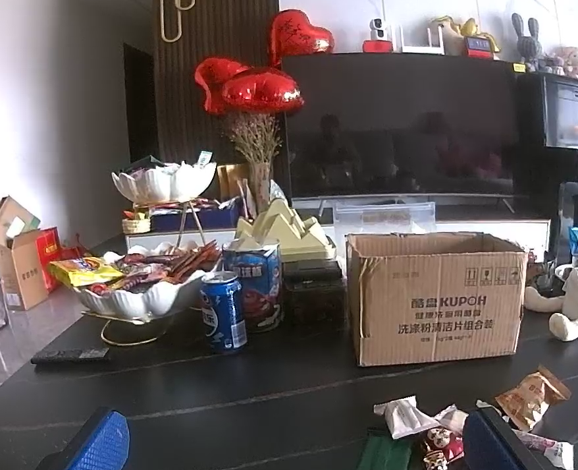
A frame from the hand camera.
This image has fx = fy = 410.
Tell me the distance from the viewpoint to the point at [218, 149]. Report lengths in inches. 79.5 in
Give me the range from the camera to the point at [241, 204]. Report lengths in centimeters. 182.1 cm
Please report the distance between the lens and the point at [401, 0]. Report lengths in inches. 71.6 in
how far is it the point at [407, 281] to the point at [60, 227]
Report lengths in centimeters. 291.3 cm
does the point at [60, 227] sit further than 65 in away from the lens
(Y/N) Y
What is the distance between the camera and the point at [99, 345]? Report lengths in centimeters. 62.1 cm
